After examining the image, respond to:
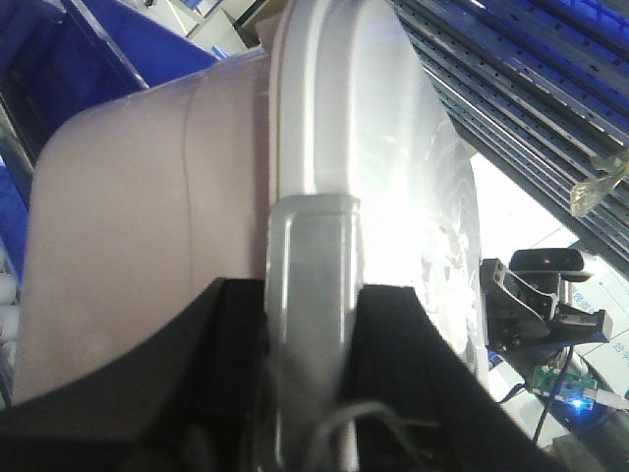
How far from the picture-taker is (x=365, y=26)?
0.441 feet

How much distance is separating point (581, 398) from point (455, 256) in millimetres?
328

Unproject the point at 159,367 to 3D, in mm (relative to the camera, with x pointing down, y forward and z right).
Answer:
(24, 76, -22)

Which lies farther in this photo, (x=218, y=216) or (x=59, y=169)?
(x=59, y=169)

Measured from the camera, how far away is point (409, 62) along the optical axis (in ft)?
0.593

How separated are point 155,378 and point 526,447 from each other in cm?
5.2

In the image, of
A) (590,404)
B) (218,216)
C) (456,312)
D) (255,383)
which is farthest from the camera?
(590,404)

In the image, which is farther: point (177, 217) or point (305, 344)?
point (177, 217)

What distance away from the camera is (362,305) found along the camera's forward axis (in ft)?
0.322

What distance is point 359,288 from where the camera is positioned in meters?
0.101

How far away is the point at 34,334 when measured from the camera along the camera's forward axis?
0.537ft

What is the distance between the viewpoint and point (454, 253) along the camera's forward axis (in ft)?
0.712

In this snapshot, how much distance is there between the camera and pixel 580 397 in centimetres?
44.5

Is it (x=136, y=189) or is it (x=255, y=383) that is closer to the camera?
(x=255, y=383)

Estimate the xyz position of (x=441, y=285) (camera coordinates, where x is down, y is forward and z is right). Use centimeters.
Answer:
(2.9, 19.5, 5.5)

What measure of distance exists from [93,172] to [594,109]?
0.624 m

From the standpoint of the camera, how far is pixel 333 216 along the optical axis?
0.102 metres

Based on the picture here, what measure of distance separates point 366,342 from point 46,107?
0.728 meters

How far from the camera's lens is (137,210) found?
154 millimetres

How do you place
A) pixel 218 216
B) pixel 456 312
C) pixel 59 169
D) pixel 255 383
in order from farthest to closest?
pixel 456 312 → pixel 59 169 → pixel 218 216 → pixel 255 383

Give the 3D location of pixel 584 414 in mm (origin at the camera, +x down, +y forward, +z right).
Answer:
(186, 454, 261)

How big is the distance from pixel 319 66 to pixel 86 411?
93 millimetres

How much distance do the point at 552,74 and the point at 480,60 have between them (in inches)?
7.14
